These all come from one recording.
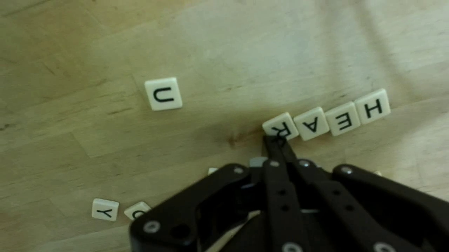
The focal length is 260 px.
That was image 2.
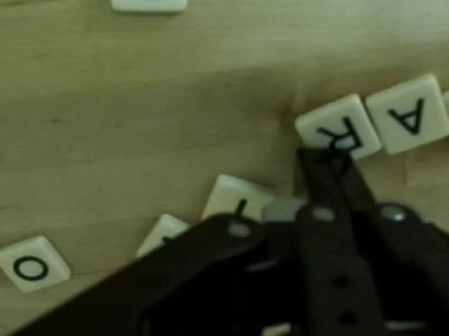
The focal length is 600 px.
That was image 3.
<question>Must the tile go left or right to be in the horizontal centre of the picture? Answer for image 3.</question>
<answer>Left</answer>
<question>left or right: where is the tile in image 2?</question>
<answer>Right</answer>
